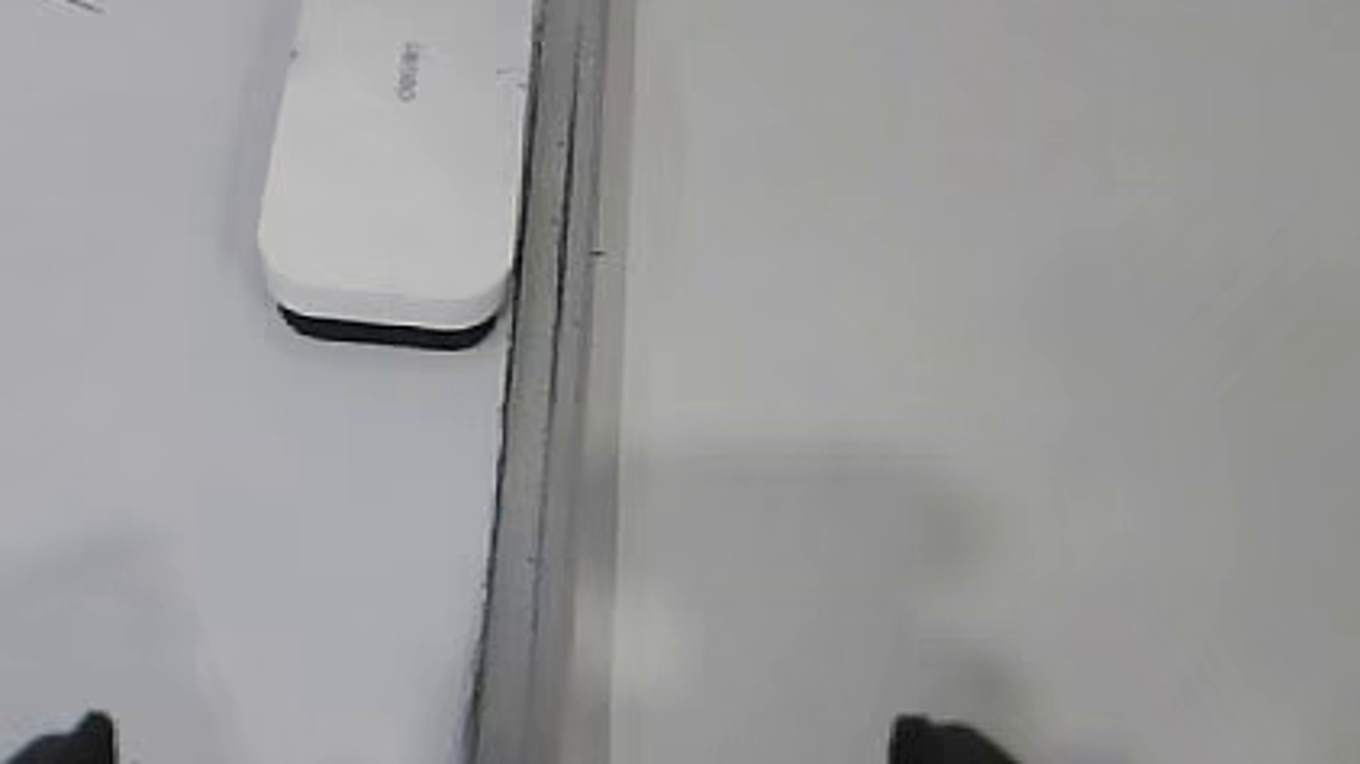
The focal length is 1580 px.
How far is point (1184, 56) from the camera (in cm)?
48.4
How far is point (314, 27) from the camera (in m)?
0.406
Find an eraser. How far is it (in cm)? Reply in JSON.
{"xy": [401, 143], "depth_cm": 38.3}
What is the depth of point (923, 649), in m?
0.356
